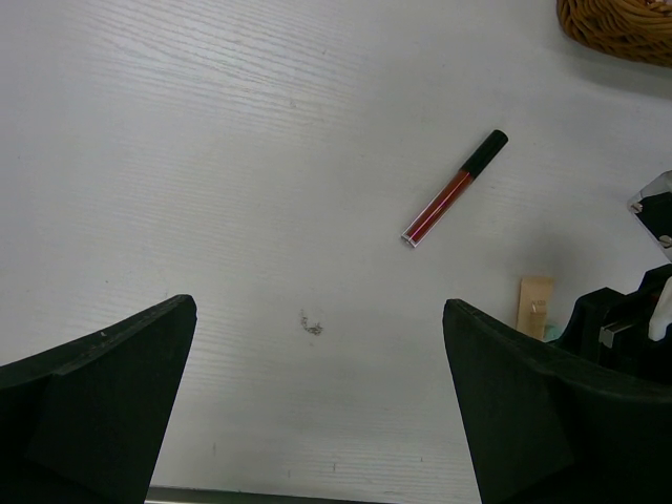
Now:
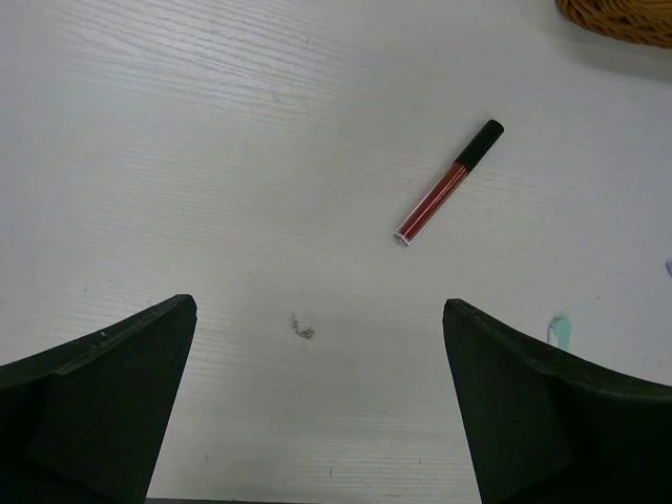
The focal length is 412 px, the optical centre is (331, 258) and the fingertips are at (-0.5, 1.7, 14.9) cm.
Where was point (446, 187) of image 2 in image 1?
[452, 193]
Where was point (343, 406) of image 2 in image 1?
[348, 402]
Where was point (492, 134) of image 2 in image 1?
[497, 144]
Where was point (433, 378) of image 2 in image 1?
[436, 377]
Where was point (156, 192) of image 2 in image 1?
[178, 190]
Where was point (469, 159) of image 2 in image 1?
[474, 166]
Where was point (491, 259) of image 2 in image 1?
[495, 263]
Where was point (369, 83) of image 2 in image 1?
[380, 93]
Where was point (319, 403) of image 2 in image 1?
[325, 398]
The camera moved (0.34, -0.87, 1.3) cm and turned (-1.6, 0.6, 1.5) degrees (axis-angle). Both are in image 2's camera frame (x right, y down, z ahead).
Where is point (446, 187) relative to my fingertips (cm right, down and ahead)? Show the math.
Same point in image 1: (452, 193)
Lens distortion: small
Corrected for the turn = (452, 193) rotated by (1.6, -0.6, -1.5) degrees = (446, 178)
Parallax in y = 178 − 187 = -9 px, too small to triangulate
Depth by eye ≈ 28.1 cm
Right of the camera = (x − centre x) × depth / focal length = (446 − 331) × 28.1 / 412 = 7.8 cm
Down from the camera = (y − centre y) × depth / focal length = (187 − 258) × 28.1 / 412 = -4.8 cm
Offset = (right, down, depth) − fingertips = (7.8, -4.8, 28.1) − (-0.5, 1.7, 14.9) = (8.3, -6.5, 13.2) cm
Is that point where the fingertips would close? no
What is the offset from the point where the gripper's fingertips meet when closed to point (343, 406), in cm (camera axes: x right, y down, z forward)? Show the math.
Same point in image 1: (348, 402)
Lens distortion: small
Corrected for the turn = (348, 402) rotated by (1.6, -0.6, -1.5) degrees = (347, 389)
Parallax in y = 389 − 406 = -17 px
Pixels from centre = 389 − 258 = 131 px
Depth = (focal length × move down − pixels from centre × move ahead) / parallax = (412 × (-0.87) − 131 × 1.3) / (-17) = (-358.44 − 170.3) / (-17) = -528.74 / (-17) = 31.1 cm
Right of the camera = (x − centre x) × depth / focal length = (343 − 331) × 31.1 / 412 = 0.9 cm
Down from the camera = (y − centre y) × depth / focal length = (406 − 258) × 31.1 / 412 = 11.2 cm
Offset = (right, down, depth) − fingertips = (0.9, 11.2, 31.1) − (-0.5, 1.7, 14.9) = (1.4, 9.5, 16.2) cm
Is that point where the fingertips would close? no
